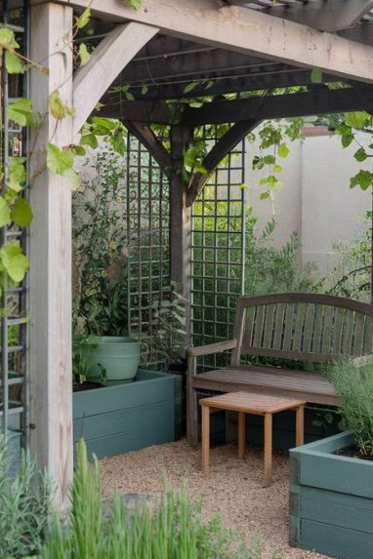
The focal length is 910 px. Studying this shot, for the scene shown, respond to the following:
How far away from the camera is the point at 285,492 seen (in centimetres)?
509

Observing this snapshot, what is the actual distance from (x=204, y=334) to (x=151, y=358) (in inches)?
19.2

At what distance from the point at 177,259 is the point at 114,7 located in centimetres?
372

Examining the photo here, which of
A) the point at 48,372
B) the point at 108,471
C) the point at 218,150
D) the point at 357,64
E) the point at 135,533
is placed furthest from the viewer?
the point at 218,150

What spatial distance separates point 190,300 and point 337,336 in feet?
4.49

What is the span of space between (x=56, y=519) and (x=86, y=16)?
1569 mm

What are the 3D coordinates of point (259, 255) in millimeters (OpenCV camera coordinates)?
(714, -240, 8962)

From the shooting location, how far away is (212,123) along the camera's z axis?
6.51 metres

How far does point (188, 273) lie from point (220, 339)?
0.57 metres

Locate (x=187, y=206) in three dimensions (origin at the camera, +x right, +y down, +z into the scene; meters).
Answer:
(0.01, -0.54, 6.75)

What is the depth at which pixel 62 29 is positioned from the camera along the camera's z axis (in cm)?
298

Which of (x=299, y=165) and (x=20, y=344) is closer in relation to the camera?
(x=20, y=344)

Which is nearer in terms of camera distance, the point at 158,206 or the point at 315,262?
the point at 158,206

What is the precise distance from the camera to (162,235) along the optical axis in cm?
702

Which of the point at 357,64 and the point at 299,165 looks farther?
the point at 299,165

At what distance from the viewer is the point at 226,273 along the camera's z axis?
23.2 ft

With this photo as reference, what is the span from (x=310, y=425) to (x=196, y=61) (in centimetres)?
242

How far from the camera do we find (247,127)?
6.36 meters

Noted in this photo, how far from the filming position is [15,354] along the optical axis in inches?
142

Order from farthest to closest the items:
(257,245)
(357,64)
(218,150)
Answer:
(257,245) > (218,150) > (357,64)

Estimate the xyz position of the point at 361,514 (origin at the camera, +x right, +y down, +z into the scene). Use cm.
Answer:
(76, 102, 395)

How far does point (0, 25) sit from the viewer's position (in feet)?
9.53

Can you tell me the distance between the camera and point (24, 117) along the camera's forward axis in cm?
291
